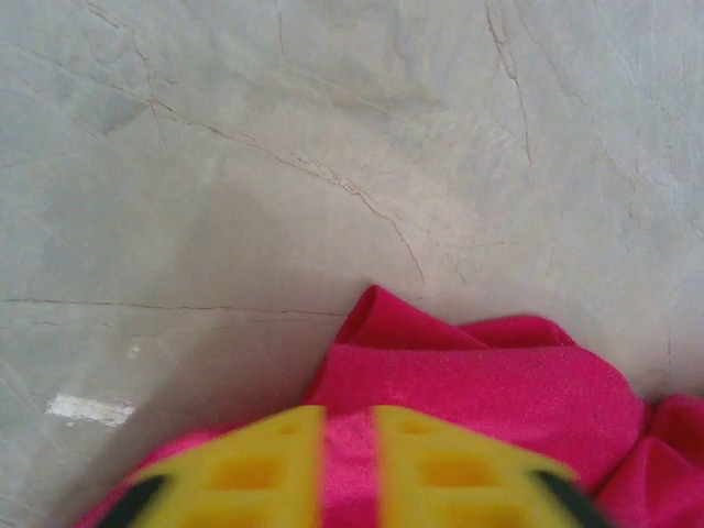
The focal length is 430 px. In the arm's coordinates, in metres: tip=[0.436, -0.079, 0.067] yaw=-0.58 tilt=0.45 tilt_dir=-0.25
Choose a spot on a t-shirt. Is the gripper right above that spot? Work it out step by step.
T-shirt: pixel (484, 384)
Spot straight below the gripper: (287, 339)
Offset right in the image ≈ 0.059 m
Offset up in the image ≈ -0.019 m
Image right, in the arm's axes = (cos(yaw), sin(yaw)) = (cos(-0.58), sin(-0.58)) = (0.836, -0.548)
Image up, in the arm's axes = (-sin(yaw), cos(yaw)) = (0.548, 0.836)
Move = offset right * image right + offset up * image up = 0.059 * (0.836, -0.548) + (-0.019) * (0.548, 0.836) = (0.039, -0.048) m
New position = tip + move = (0.436, -0.079) + (0.039, -0.048) = (0.475, -0.127) m
Distance to move = sqrt(0.039^2 + (-0.048)^2) = 0.062 m
Lined up (within 0.02 m)? 0.062 >= 0.02, so no
